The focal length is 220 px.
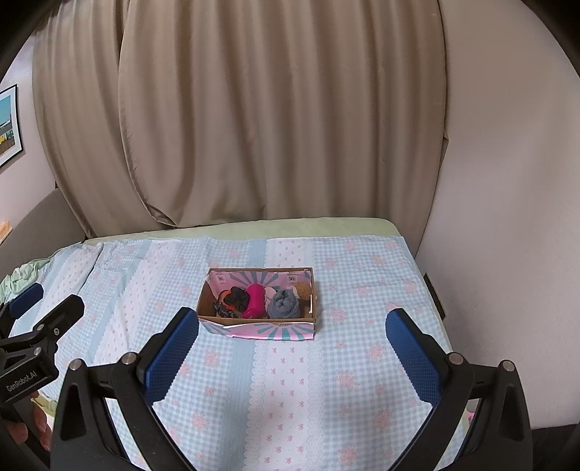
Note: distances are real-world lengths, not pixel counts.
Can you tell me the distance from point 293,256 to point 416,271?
43.1 cm

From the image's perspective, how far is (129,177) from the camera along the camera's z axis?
2.639 ft

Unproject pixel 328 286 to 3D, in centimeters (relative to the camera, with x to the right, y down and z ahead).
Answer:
(11.3, 11.8, 65.1)

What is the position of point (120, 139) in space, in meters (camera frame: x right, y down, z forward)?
(-0.759, -0.483, 0.686)

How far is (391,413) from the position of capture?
13.80 inches

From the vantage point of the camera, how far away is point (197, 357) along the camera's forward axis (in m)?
0.500

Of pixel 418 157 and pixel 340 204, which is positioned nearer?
pixel 418 157

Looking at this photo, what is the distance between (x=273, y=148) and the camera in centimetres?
78.0

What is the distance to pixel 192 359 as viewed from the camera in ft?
1.623

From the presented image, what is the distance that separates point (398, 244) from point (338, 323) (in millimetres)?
401

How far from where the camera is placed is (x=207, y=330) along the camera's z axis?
0.549 metres

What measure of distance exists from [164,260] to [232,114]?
0.623 meters

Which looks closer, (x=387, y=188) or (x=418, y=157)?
(x=418, y=157)

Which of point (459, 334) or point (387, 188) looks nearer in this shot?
point (459, 334)

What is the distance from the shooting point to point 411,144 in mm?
675

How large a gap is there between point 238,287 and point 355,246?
1.402ft

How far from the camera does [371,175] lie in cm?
84.6

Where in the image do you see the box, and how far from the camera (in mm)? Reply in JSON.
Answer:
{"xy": [270, 331], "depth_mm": 508}
